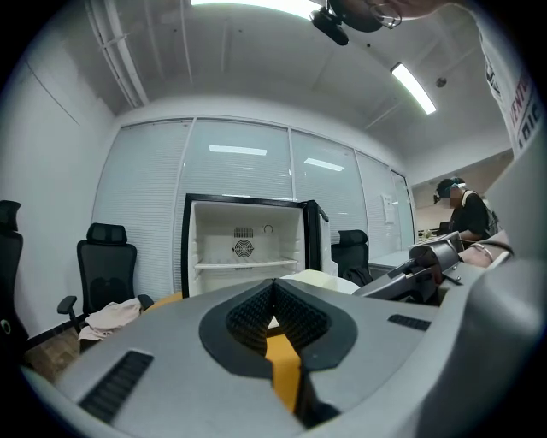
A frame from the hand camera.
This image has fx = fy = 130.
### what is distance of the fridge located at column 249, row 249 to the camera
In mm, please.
approx. 561 mm

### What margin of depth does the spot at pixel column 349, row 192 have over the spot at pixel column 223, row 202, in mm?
approx. 1067 mm

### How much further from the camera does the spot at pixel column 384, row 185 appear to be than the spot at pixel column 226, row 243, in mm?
approx. 1215 mm

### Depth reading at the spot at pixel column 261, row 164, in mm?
approx. 1165 mm

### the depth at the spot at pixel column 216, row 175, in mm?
approx. 1028 mm

